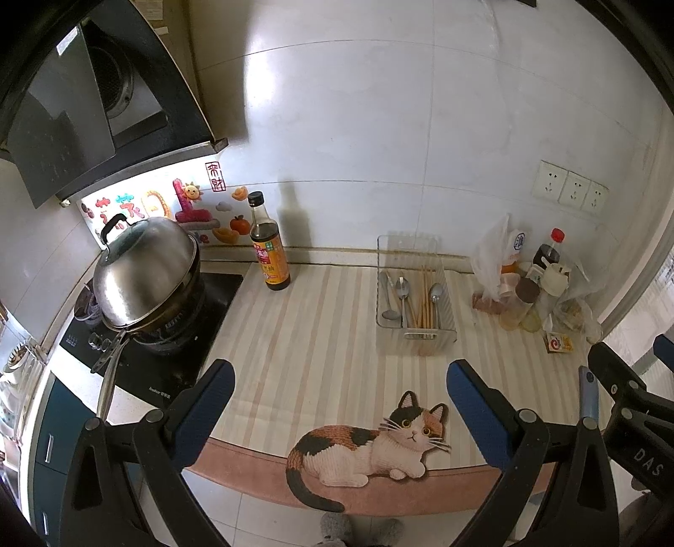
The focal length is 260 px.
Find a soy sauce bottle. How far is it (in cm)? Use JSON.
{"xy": [268, 253], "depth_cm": 52.5}
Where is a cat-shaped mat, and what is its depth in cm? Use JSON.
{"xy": [371, 450], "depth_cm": 35.8}
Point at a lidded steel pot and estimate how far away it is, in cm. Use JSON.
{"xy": [145, 278], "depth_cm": 38.7}
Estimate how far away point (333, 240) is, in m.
0.62
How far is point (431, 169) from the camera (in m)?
0.45
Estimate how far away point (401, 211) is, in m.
0.54
